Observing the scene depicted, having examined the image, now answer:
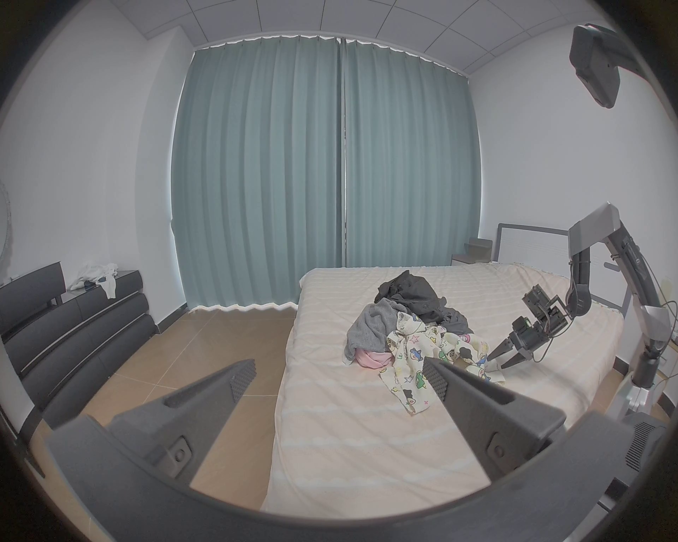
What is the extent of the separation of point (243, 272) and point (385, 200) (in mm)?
1521

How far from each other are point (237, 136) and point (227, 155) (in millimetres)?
196

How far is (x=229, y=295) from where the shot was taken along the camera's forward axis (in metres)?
1.659

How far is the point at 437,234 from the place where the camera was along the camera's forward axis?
1.824 metres

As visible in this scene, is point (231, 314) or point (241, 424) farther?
point (231, 314)

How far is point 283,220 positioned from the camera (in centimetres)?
154.8

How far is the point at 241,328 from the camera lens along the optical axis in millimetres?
1368

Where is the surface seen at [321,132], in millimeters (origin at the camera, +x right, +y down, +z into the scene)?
(-147, -1228, 1374)

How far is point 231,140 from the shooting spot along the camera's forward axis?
4.142ft

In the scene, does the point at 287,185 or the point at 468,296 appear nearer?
the point at 468,296

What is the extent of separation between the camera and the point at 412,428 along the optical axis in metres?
0.260

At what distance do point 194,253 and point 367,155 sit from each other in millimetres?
1861

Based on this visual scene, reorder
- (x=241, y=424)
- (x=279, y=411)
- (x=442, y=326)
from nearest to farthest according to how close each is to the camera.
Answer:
(x=279, y=411) → (x=442, y=326) → (x=241, y=424)

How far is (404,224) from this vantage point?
68.28 inches

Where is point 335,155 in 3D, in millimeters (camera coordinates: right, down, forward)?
(-22, -1015, 1447)

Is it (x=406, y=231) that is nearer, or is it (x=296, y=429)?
(x=296, y=429)

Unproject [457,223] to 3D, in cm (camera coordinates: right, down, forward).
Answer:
(138.2, -54.6, 185.2)

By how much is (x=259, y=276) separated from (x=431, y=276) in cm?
148.9

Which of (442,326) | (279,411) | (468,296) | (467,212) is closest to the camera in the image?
(279,411)

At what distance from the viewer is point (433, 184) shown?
166.7 centimetres

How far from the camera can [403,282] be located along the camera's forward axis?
65.9 cm

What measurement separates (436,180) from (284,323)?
6.740 ft

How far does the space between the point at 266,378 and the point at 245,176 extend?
1.565 metres
